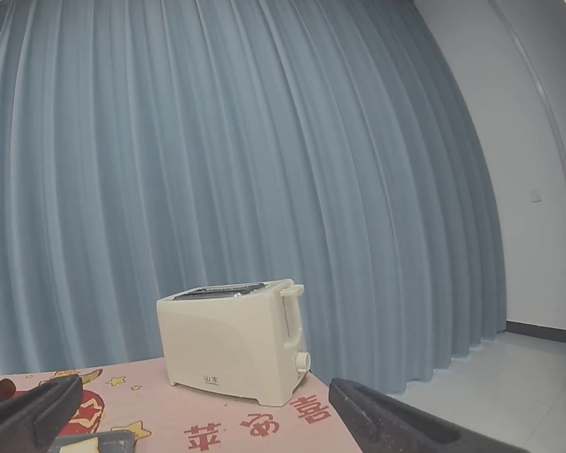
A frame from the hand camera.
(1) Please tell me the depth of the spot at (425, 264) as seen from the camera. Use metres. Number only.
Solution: 1.491
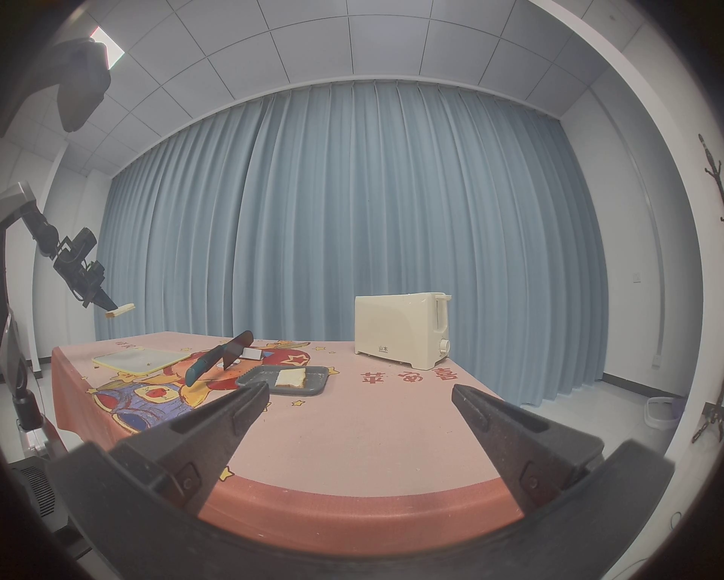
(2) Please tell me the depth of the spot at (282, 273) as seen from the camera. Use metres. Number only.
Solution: 1.257
